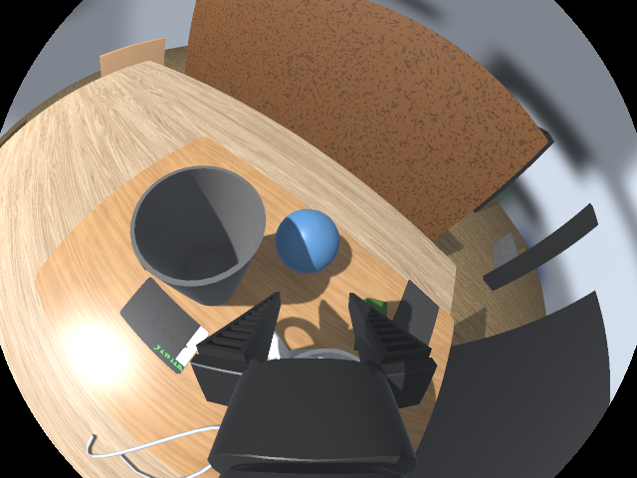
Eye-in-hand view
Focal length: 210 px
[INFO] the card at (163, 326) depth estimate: 15 cm
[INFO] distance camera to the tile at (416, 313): 26 cm
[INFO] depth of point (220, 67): 52 cm
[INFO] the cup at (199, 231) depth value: 17 cm
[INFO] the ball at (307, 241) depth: 18 cm
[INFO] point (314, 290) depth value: 23 cm
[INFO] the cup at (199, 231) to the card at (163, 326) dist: 10 cm
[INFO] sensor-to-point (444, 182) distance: 44 cm
